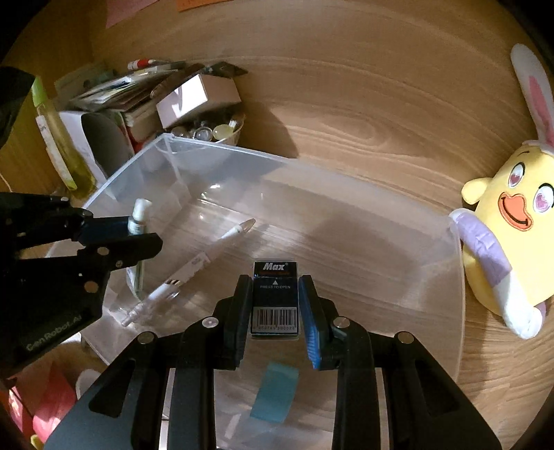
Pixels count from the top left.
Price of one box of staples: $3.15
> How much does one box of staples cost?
$3.15
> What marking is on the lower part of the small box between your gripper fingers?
It has a barcode printed in black and white.
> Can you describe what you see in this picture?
A black gripper holds a small dark box over a clear plastic bin containing a few items, on a wooden surface with a yellow plush toy on the right and assorted clutter on the left.
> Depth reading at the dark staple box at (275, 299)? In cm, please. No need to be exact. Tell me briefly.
The camera is 11 centimetres from the dark staple box at (275, 299).
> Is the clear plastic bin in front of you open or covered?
The clear plastic bin is open at the top.
